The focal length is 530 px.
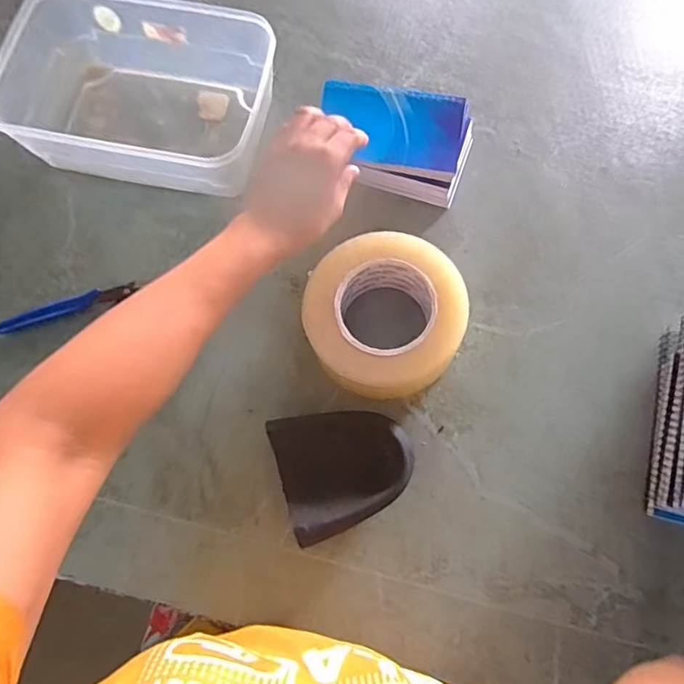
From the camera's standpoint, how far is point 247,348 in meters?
0.466

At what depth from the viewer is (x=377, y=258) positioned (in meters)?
0.435

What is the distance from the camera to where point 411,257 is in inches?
17.02

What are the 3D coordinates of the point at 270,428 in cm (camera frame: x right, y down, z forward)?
(-5.7, 6.9, 42.2)

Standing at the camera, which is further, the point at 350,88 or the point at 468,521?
the point at 350,88

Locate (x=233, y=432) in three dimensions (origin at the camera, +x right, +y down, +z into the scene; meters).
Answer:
(-0.092, 0.078, 0.455)

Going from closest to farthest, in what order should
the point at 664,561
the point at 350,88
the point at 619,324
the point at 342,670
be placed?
the point at 342,670 < the point at 664,561 < the point at 619,324 < the point at 350,88

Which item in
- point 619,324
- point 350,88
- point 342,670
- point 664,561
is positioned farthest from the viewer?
point 350,88

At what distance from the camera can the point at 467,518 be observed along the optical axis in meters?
0.416

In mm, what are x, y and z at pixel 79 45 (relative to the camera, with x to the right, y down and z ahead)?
(-256, -290, 558)

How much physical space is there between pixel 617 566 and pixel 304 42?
0.590 meters

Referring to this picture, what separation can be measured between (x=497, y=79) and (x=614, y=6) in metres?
0.166

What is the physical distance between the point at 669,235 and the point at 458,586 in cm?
37.0

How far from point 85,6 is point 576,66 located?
48.8 cm

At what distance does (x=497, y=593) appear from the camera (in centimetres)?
39.8

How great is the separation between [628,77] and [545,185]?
160mm

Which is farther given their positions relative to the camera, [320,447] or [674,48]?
[674,48]

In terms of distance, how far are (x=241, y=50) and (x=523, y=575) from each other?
543 mm

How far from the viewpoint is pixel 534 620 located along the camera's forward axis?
1.280 ft

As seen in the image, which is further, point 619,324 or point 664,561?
point 619,324

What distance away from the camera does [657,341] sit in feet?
1.460

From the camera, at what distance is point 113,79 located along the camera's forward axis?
574mm

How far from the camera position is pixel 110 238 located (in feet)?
1.728
